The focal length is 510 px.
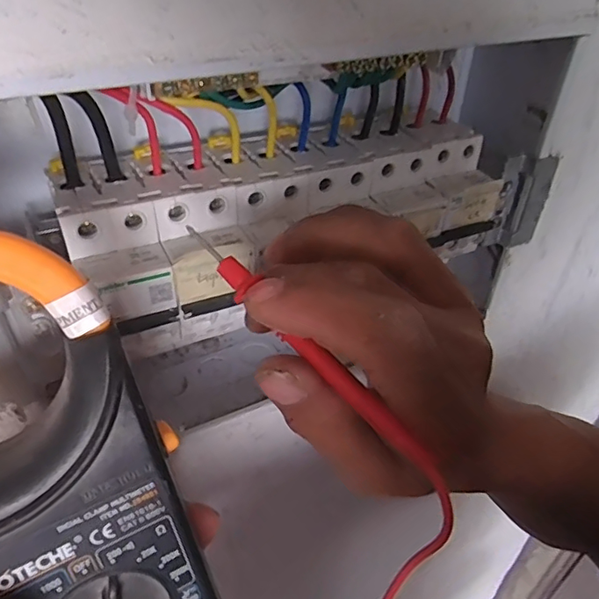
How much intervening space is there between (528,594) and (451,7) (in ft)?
2.91

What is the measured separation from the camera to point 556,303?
0.39 meters

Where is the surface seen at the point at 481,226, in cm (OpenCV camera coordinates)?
(10.0, -4.0, 28.2)

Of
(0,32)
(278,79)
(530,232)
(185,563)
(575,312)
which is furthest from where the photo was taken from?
(575,312)

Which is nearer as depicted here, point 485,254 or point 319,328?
point 319,328

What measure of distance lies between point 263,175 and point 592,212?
0.762 feet

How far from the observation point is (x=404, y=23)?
197mm

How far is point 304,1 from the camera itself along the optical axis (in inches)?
6.93

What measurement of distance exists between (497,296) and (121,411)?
0.883 ft

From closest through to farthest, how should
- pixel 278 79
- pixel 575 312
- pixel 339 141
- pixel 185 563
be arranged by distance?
pixel 185 563 → pixel 278 79 → pixel 339 141 → pixel 575 312

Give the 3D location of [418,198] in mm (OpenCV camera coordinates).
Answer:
(61, -52, 263)

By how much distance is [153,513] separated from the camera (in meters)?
0.16

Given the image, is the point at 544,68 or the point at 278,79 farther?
the point at 544,68

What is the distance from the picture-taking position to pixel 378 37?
0.635 feet

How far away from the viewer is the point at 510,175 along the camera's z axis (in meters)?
0.29

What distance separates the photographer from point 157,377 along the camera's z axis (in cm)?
30.2

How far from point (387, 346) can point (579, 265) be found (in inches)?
11.37

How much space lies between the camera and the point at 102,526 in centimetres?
15.5

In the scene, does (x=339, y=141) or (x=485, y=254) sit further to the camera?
(x=485, y=254)

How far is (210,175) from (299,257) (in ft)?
0.23

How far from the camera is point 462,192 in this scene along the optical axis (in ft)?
0.87

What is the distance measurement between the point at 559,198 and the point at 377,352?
229 mm

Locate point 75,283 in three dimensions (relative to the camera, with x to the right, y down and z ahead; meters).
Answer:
(-0.064, -0.005, 0.147)
